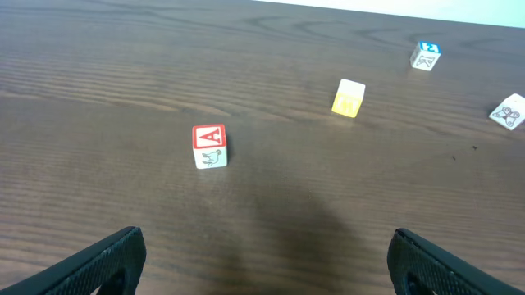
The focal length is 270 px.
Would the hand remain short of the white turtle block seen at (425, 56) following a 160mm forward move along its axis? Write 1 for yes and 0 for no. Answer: 1
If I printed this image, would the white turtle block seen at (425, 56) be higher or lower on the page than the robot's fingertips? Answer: higher
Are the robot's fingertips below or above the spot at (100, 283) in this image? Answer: above
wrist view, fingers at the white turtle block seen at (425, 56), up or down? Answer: up
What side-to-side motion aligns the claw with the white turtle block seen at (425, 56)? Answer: right by 243mm
